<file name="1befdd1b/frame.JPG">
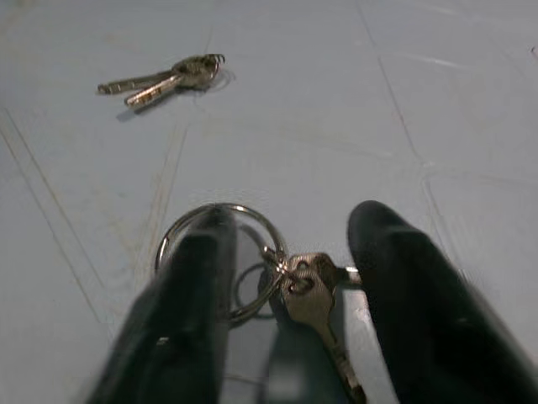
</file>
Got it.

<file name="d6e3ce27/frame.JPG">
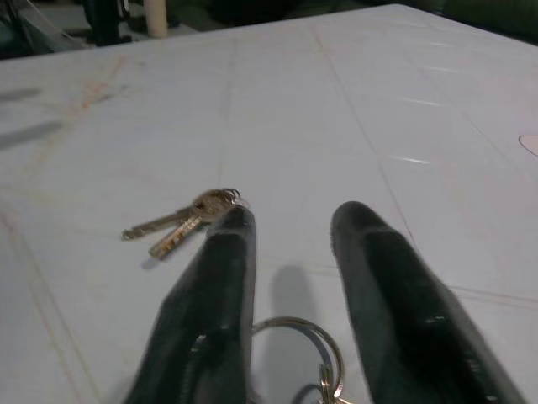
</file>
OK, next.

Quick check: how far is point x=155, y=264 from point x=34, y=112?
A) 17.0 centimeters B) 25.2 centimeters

A

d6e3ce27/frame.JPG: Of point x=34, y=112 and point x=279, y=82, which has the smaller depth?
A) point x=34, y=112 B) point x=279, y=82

A

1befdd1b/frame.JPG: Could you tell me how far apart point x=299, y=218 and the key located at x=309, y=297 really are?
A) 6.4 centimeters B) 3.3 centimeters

B

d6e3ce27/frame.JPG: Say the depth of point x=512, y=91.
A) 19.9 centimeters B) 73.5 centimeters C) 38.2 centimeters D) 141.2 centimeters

C

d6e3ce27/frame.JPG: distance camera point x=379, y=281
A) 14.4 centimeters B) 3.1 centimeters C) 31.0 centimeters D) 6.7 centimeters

D

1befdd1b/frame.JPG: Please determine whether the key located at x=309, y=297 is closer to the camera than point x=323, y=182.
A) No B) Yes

B

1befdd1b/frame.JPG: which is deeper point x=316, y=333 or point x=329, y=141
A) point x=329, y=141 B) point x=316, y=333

A

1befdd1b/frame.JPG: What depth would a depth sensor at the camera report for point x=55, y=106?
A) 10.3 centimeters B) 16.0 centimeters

B

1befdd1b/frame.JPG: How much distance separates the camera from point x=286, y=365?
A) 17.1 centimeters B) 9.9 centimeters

B

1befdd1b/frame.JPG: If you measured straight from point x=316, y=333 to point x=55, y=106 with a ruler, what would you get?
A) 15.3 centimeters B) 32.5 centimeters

A

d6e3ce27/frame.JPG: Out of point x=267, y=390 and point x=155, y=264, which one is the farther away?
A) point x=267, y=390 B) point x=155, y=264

B

